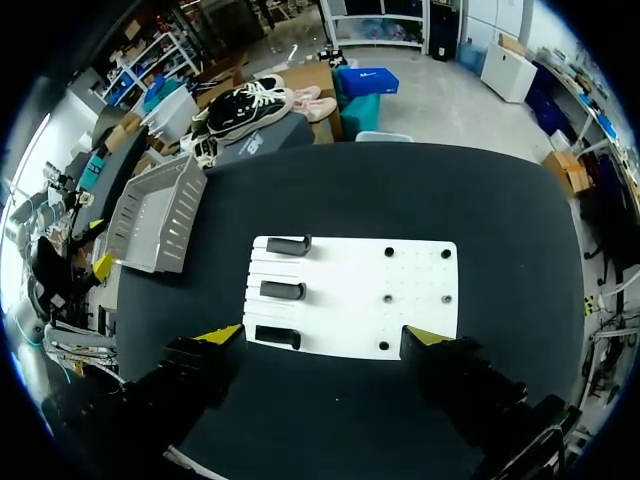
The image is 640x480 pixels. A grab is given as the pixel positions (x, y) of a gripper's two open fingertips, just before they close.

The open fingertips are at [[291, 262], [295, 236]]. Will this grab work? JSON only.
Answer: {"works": true}

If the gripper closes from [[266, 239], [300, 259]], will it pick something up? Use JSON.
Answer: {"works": false, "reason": "slips"}

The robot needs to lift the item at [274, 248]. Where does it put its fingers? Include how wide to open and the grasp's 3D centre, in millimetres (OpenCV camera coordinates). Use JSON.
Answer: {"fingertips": [[291, 263], [295, 235]], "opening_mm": 41, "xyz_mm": [-44, -2, 292]}

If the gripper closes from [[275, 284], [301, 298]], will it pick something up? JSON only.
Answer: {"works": false, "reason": "too_narrow"}

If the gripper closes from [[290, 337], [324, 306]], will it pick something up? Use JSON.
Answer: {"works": false, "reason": "misses"}

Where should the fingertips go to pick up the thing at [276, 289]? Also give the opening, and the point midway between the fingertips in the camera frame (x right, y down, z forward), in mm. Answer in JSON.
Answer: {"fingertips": [[286, 307], [289, 276]], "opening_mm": 43, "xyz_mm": [-49, 54, 277]}

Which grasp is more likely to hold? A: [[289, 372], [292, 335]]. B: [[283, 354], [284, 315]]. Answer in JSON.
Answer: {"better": "B", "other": "finger_hits_object"}

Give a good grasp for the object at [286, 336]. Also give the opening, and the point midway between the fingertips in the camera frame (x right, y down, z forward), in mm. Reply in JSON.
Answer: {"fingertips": [[279, 349], [284, 318]], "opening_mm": 44, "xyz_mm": [-57, 112, 263]}

